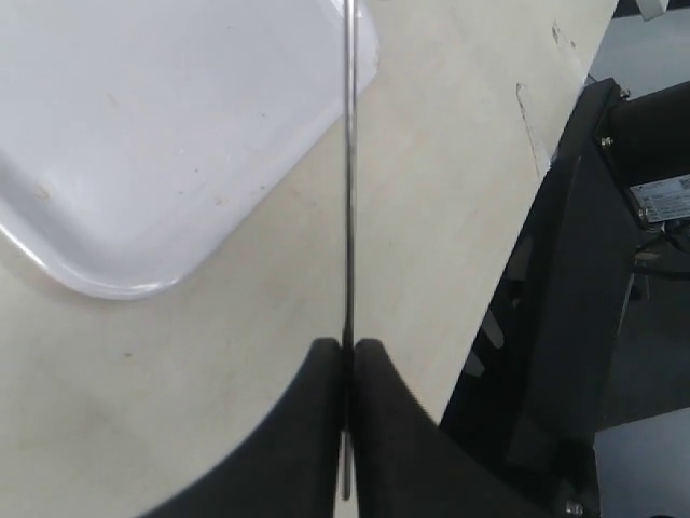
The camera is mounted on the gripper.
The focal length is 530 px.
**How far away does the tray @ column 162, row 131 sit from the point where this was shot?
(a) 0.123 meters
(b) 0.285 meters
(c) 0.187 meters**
c

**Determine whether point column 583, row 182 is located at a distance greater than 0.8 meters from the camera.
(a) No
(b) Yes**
a

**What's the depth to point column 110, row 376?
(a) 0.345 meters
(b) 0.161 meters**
b

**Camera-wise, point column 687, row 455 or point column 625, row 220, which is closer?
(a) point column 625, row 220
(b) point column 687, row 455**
b

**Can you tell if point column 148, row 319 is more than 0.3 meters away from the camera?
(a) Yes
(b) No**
b

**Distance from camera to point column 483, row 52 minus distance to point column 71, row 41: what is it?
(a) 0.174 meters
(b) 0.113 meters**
a

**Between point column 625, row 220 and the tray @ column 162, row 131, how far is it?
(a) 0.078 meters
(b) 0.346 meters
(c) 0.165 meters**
b

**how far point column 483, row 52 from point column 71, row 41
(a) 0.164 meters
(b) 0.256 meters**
b

